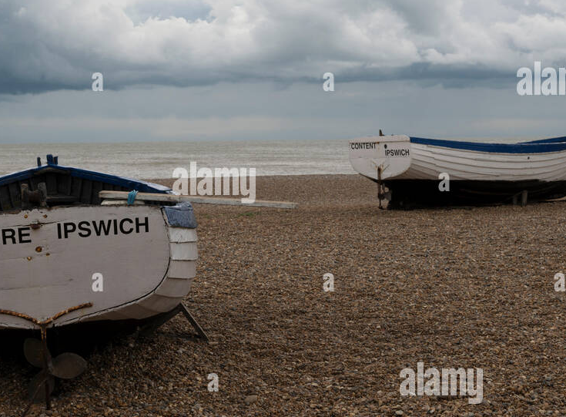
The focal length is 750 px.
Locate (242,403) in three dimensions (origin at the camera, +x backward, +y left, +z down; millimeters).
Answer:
(-6033, 331, 1572)

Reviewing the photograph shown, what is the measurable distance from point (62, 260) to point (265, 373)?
6.96 ft

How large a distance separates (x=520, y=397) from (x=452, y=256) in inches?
236

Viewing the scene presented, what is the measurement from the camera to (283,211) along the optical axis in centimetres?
1996

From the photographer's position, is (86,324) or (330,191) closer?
(86,324)

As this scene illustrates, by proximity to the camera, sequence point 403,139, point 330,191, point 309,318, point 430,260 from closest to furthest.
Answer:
point 309,318, point 430,260, point 403,139, point 330,191

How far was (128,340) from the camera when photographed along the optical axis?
6970 millimetres

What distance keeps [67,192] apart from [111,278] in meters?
2.48

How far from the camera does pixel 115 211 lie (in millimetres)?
5933

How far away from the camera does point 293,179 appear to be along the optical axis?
1504 inches

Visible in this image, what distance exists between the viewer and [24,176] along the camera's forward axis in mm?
7869

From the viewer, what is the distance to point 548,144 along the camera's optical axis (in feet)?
65.4

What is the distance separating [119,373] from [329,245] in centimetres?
752

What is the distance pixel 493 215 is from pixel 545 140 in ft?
15.6

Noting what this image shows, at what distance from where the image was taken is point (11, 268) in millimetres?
5695

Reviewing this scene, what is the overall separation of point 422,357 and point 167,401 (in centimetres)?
252

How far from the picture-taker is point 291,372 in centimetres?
676

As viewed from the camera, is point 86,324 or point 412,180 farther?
point 412,180

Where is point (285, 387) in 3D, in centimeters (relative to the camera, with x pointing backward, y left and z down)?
(-639, -2, 152)

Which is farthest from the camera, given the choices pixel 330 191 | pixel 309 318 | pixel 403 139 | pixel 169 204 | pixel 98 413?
pixel 330 191

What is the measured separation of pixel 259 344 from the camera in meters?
7.57

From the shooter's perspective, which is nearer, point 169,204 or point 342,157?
point 169,204

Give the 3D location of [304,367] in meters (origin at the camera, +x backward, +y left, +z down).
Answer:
(-6.90, -0.19, 1.45)
